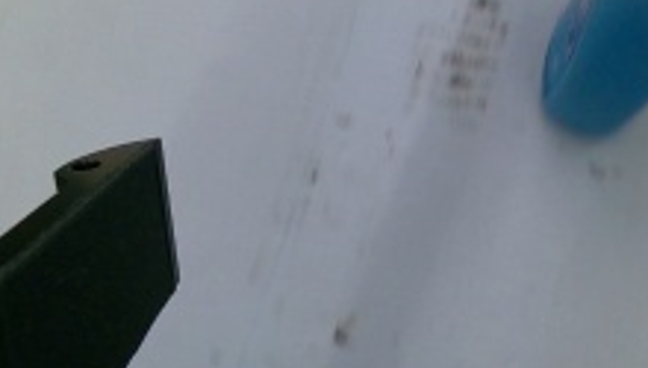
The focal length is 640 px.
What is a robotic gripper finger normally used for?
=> It is normally used for grasping and holding objects.
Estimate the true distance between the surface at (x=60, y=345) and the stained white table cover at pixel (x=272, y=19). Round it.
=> Somewhere around 27 centimetres.
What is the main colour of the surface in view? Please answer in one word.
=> White
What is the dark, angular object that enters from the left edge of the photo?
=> It appears to be part of the gripper, most likely one of its fingers.
